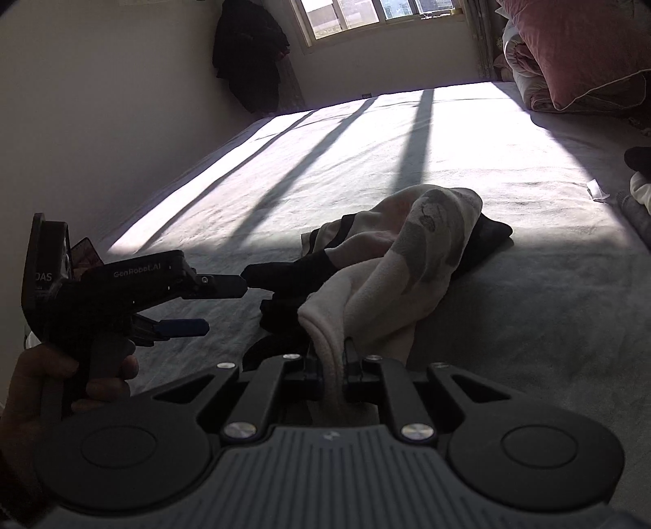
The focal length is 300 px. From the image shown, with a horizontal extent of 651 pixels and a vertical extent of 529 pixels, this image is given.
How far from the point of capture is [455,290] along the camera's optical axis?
281 mm

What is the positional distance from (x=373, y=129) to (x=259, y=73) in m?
1.76

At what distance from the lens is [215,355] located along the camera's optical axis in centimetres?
31.5

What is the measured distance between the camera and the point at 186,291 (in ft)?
0.61

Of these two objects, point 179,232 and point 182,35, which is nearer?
point 179,232

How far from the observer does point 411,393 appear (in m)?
0.07

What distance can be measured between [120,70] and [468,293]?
7.216 feet

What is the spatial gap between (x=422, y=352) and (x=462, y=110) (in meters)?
0.87

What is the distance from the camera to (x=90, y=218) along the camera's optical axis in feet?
4.24

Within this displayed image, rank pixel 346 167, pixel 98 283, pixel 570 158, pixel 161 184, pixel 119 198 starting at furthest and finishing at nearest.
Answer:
pixel 161 184, pixel 119 198, pixel 346 167, pixel 570 158, pixel 98 283

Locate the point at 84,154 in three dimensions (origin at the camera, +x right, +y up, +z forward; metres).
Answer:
(-1.385, 0.656, 1.197)

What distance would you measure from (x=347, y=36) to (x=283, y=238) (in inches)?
94.54

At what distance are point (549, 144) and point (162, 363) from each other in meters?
0.78

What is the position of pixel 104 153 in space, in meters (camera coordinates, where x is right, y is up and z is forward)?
(-1.320, 0.688, 1.314)

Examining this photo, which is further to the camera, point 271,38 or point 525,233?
point 271,38

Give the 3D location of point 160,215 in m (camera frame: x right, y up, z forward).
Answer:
(-0.547, 0.176, 0.861)

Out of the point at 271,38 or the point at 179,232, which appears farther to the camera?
the point at 271,38

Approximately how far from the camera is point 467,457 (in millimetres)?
45

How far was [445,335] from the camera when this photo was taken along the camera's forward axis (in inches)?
9.72

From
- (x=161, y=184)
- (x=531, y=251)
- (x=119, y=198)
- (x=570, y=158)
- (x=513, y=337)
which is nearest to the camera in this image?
(x=513, y=337)

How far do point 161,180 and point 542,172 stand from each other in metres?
2.01

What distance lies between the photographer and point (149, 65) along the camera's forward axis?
1448 millimetres

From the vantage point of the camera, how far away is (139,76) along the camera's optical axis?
1.40 metres
